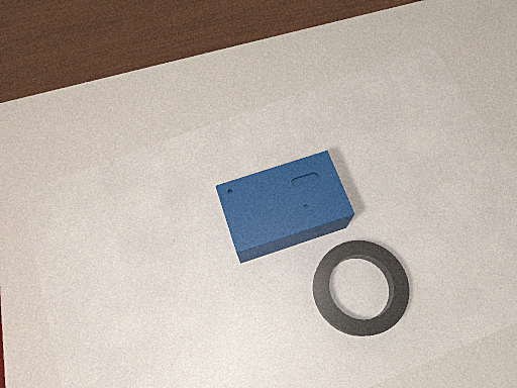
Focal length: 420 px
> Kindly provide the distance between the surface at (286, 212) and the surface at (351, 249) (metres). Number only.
0.096
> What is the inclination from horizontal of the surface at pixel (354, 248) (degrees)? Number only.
0
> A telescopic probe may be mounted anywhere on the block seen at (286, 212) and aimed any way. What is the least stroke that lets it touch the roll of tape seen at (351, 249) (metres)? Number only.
0.021
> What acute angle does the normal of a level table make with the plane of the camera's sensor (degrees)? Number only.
70
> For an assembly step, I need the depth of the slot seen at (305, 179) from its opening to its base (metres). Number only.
0.005
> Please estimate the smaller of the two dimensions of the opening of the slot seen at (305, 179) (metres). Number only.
0.012
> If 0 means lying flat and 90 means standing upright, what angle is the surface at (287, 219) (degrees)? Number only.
0
